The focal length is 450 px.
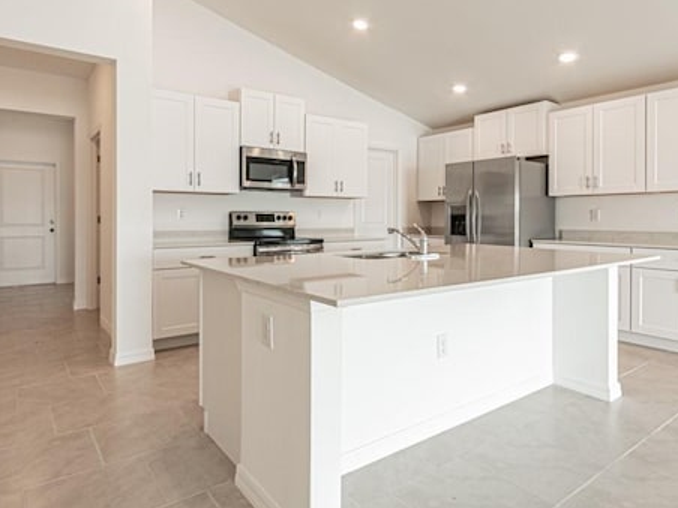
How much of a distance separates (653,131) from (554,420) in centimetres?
277

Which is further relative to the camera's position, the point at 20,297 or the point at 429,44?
the point at 20,297

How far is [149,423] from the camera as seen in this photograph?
2416mm

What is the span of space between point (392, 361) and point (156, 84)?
3642mm

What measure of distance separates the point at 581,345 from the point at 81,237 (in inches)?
207

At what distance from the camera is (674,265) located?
352 centimetres

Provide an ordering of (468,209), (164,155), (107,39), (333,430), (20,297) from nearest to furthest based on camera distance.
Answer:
(333,430), (107,39), (164,155), (468,209), (20,297)

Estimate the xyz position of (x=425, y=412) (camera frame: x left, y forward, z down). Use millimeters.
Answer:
(-423, 2236, 776)

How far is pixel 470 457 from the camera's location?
6.75ft

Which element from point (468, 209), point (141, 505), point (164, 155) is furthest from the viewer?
point (468, 209)

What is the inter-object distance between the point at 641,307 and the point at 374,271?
314 centimetres

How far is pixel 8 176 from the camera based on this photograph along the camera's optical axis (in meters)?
6.54

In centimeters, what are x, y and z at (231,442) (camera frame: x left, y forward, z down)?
(47, 205, 84)

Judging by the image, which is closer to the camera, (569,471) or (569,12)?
(569,471)

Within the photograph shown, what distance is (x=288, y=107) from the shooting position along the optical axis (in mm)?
4516

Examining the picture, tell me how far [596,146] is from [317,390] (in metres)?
3.92

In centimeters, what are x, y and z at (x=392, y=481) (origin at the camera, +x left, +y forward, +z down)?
(-22, 188, 93)

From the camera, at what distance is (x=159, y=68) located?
4294 millimetres

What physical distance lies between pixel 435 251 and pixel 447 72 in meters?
2.50

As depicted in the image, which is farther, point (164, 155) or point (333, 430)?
point (164, 155)

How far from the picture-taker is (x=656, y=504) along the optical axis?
5.57 feet

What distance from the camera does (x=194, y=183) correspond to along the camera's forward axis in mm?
4047

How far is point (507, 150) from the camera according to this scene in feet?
15.8
